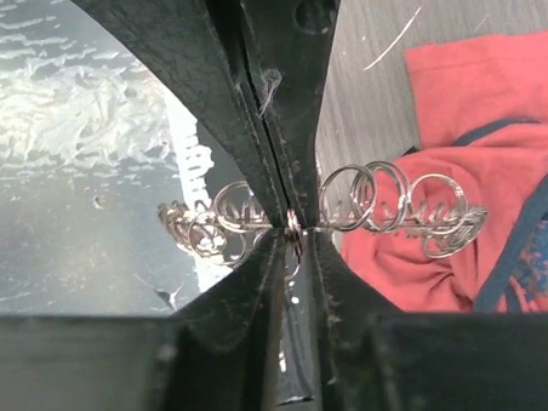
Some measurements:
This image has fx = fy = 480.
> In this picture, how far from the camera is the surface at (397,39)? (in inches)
17.2
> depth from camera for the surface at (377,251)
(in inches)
15.6
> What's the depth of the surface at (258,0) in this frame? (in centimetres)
7.8
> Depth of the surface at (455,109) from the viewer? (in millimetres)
405
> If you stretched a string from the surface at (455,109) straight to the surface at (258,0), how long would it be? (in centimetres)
36.8
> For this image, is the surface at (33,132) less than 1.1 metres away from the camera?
yes
